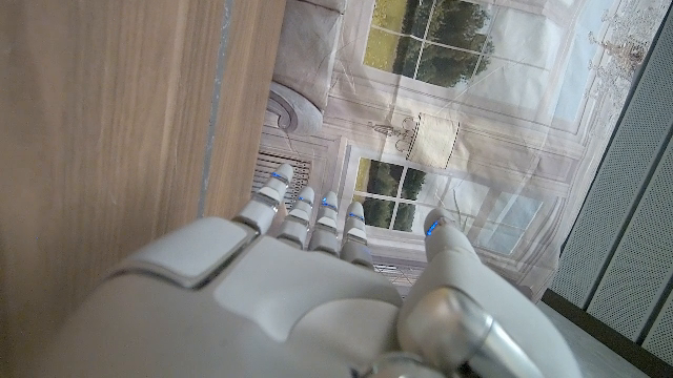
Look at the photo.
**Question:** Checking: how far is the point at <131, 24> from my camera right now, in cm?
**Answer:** Around 14.4 centimetres.

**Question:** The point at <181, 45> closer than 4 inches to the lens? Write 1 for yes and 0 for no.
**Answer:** 0

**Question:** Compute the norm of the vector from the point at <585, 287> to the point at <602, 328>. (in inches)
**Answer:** Around 6.6 inches, point to point.

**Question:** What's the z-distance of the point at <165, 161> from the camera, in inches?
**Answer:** 8.2 inches, roughly.

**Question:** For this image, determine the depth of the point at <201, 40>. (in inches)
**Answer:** Roughly 8.7 inches.

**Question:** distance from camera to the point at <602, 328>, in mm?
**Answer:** Its depth is about 1062 millimetres.

